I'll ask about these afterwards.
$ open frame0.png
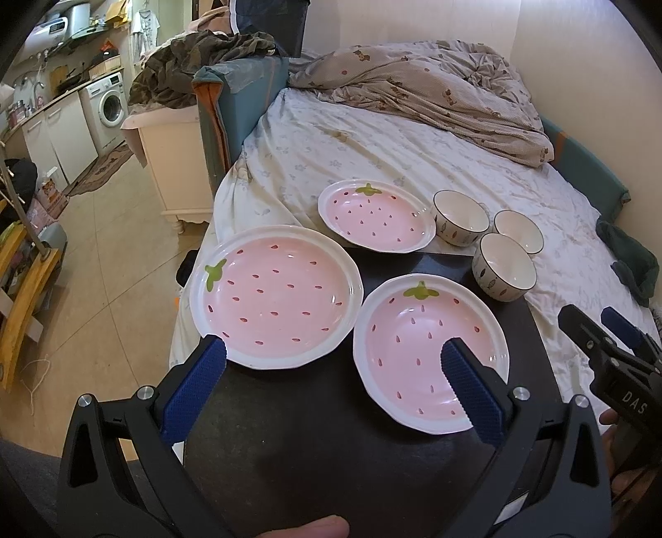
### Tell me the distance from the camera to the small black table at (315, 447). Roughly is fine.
~8 in

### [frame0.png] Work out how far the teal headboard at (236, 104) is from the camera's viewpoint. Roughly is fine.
~16 in

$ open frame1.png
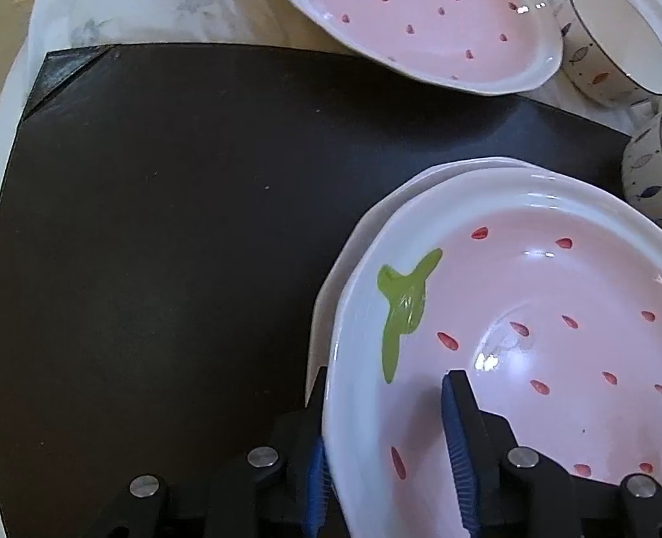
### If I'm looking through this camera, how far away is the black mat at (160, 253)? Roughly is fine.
~6 in

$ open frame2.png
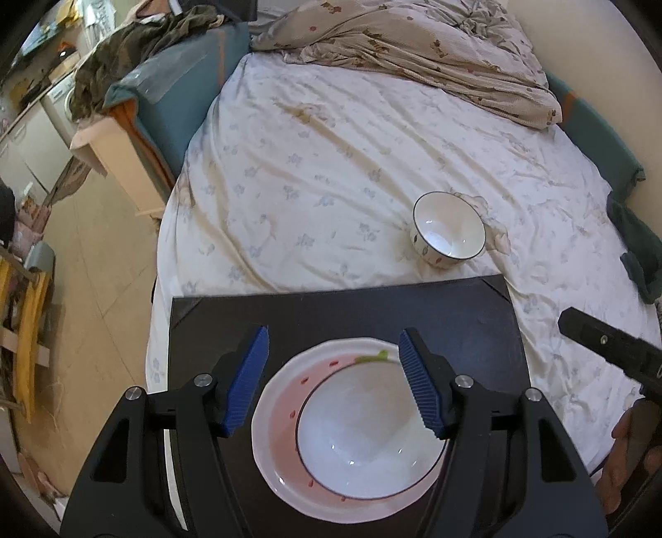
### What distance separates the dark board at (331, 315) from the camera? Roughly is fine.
~12 in

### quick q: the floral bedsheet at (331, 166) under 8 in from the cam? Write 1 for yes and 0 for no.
0

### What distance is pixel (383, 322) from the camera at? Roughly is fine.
~12 in

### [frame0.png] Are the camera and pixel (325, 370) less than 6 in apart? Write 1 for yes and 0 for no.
0

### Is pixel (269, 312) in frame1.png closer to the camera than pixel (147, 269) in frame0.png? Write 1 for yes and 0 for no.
1

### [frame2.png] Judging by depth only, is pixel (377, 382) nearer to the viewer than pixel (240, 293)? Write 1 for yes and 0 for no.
1

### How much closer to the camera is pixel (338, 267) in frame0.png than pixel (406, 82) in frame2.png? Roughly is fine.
13 in

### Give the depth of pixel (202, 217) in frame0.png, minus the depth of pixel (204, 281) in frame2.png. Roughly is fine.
23 in

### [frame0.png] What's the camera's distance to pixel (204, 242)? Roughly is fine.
~14 in

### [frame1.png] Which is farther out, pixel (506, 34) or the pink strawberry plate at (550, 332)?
pixel (506, 34)

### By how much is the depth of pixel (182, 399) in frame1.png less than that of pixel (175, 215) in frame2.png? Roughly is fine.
8 in

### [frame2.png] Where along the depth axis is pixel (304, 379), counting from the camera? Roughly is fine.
~9 in

